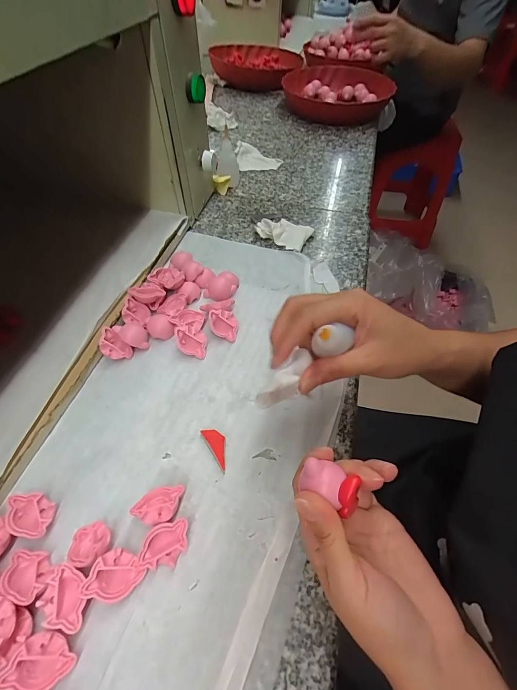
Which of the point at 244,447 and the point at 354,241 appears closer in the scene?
the point at 244,447

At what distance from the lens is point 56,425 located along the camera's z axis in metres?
0.286

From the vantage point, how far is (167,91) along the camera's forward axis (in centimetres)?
34.4

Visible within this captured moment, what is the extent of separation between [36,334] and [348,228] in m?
0.417

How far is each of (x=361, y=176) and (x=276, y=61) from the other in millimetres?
572

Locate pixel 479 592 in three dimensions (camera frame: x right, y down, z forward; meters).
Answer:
(0.129, 0.145, 0.191)

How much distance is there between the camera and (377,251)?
141.4 cm

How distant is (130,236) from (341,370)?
1.078 feet

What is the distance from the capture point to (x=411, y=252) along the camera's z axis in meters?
1.334

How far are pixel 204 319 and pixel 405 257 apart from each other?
1.167 m

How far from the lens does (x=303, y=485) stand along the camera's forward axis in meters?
0.182

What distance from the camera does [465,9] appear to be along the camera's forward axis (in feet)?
2.359

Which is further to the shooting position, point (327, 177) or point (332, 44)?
point (332, 44)

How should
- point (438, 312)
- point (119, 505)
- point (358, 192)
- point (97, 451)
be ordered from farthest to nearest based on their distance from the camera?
point (438, 312) > point (358, 192) > point (97, 451) > point (119, 505)

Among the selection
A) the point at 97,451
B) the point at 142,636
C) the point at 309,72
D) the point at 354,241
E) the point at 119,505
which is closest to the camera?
the point at 142,636

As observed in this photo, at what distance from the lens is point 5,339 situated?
0.314m

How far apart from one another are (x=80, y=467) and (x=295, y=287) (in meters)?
0.286

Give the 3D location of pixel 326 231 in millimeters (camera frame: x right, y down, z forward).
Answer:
(97, -164, 471)

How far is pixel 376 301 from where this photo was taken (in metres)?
0.211

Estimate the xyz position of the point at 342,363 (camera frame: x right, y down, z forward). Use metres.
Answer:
(0.054, 0.012, 0.211)

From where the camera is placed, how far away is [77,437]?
27.8 centimetres

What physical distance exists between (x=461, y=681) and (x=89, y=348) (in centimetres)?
34.2
